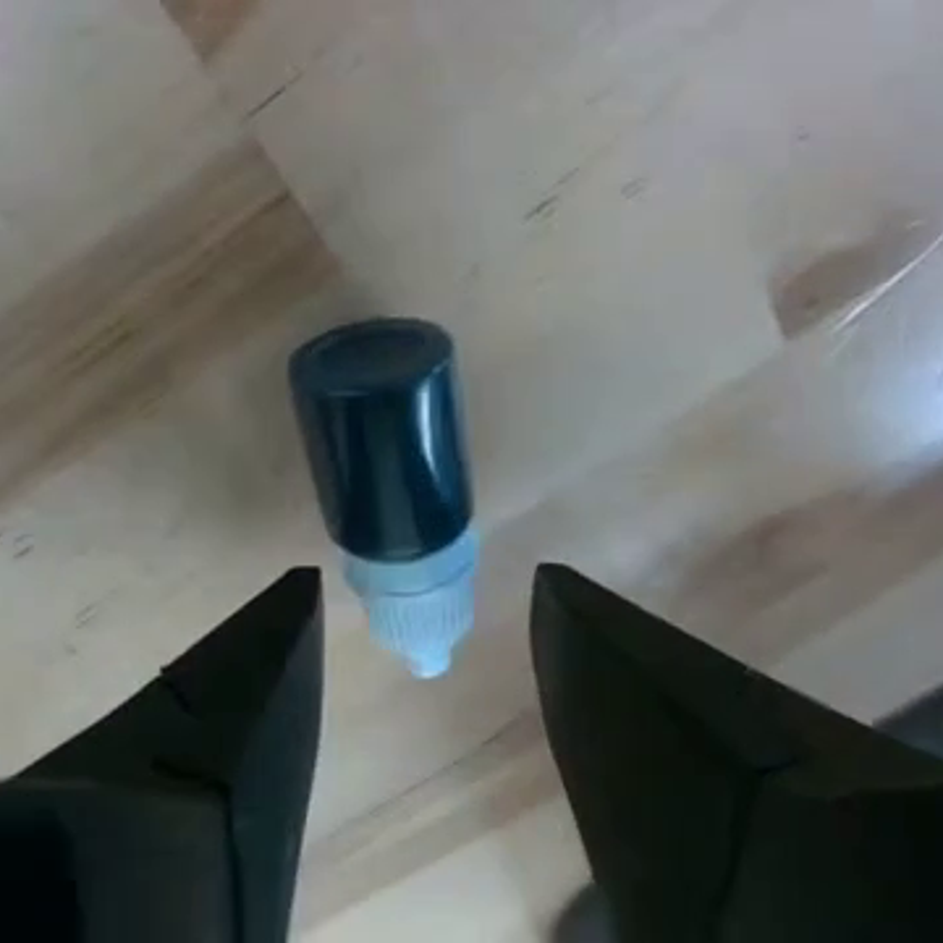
> Depth of the small dark vial at (x=381, y=478) from the viewer? No need to be exact.
9 cm
> How long is the small dark vial at (x=381, y=478) at its longest point? No need to be exact.
5 cm
> How about the small dark vial at (x=381, y=478), does it exceed 0.7 cm across?
Yep
